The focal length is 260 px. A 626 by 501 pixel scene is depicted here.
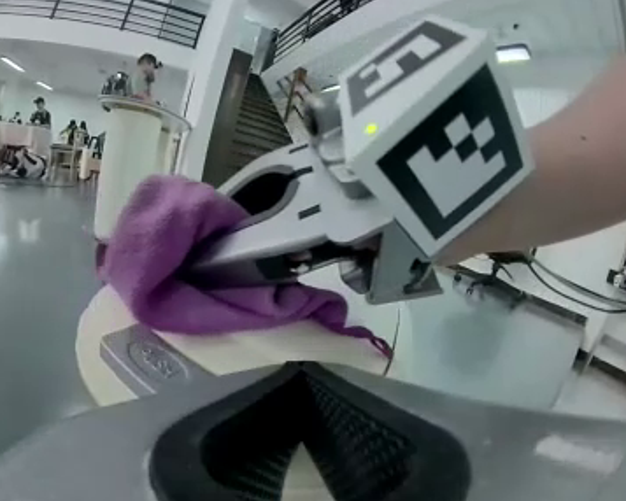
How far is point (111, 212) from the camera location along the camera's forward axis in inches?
46.10

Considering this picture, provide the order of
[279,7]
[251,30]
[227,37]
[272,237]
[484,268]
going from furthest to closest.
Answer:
[251,30]
[279,7]
[484,268]
[227,37]
[272,237]

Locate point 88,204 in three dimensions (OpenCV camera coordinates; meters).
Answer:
(-1.953, -0.379, 1.869)

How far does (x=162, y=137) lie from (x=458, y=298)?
106.95 inches

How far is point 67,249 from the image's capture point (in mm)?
1003

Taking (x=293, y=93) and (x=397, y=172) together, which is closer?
(x=397, y=172)

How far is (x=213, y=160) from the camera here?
1554 mm

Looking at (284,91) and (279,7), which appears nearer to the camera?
(284,91)

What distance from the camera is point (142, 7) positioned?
3.355 m

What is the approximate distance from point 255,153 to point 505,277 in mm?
2968

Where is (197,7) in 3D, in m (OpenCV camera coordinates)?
(-2.919, -6.094, 4.812)

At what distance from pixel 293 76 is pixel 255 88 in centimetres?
99.6

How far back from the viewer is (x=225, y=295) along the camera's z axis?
0.519 feet

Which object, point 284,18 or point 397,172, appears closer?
point 397,172

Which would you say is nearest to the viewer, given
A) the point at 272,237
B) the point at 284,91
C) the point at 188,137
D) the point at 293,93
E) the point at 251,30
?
the point at 272,237

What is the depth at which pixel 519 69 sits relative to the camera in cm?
209.9

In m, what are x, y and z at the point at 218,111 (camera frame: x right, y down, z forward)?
(-0.592, -0.868, 1.471)

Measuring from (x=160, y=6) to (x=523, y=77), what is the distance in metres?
6.239

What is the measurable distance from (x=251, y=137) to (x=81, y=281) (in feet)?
8.980

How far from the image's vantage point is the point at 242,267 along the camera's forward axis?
0.467 ft

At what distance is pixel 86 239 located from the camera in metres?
1.188

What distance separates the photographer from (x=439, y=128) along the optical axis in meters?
0.085

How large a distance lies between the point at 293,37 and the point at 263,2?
7.070ft
